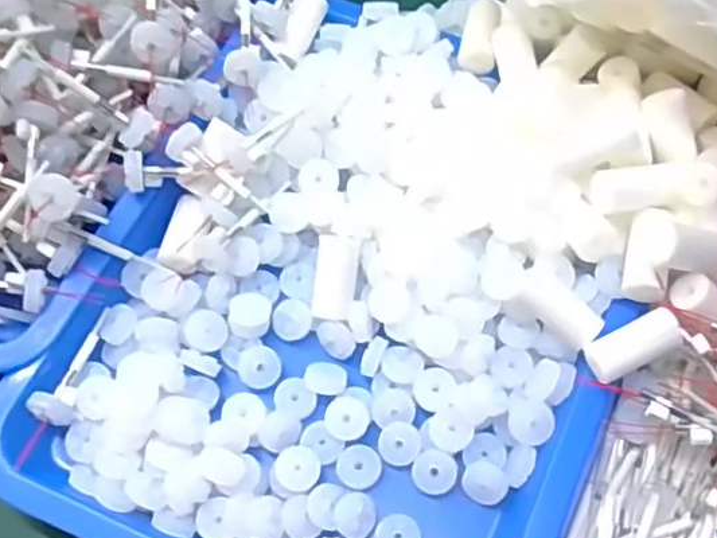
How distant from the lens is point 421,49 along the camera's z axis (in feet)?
1.431

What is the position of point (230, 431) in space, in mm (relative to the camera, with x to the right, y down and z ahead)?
(-59, 76, 354)

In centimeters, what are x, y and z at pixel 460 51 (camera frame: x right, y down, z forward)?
(5.6, -11.6, 43.4)

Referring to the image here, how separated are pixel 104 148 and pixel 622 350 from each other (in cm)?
27.3

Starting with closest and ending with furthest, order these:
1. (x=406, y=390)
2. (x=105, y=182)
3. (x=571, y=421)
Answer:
1. (x=571, y=421)
2. (x=406, y=390)
3. (x=105, y=182)

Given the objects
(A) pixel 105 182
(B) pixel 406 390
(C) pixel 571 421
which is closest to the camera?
(C) pixel 571 421

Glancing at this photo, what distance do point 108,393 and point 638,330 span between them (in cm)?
24.5

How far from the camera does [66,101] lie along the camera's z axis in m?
0.389

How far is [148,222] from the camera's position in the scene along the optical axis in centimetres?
40.6

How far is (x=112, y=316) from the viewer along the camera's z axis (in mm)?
389

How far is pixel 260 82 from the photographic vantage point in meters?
0.425

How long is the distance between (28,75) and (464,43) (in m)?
0.222

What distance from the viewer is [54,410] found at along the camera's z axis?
0.359m

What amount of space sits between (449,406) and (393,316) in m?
0.052

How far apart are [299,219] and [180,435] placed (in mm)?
129

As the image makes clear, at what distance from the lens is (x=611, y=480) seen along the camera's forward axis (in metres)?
0.344

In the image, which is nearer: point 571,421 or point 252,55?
point 571,421

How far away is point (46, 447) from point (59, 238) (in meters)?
0.099

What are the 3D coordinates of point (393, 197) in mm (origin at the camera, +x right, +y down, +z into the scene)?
(18, -36, 402)

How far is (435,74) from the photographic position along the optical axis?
17.02 inches

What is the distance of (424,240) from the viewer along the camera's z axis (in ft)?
1.285

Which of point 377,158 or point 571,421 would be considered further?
point 377,158
